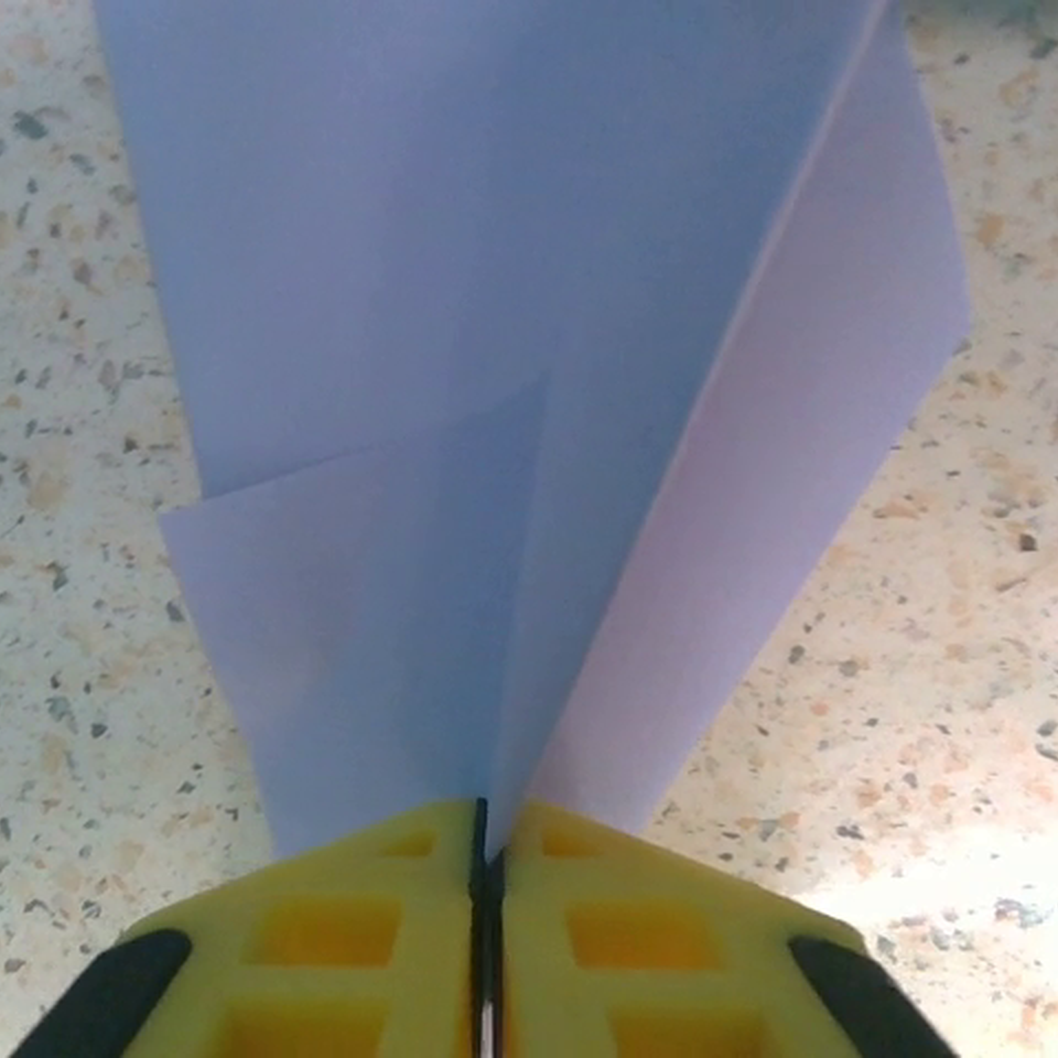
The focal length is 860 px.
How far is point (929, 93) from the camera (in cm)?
10.3
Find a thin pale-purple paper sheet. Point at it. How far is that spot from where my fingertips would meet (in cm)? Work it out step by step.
Where the fingertips would meet: pixel (487, 843), depth: about 9.3 cm
Thin pale-purple paper sheet: pixel (567, 303), depth: about 10.7 cm
Forward = object depth - fingertip depth = 10.7 - 9.3 = 1.4 cm
Right of the fingertips: about 1.0 cm
Down from the fingertips: about -6.2 cm
Straight-line distance = sqrt(forward^2 + right^2 + down^2) = sqrt(1.4^2 + 1.0^2 + (-6.2)^2) = 6.4 cm
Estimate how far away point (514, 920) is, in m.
0.065
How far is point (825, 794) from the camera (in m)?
0.104
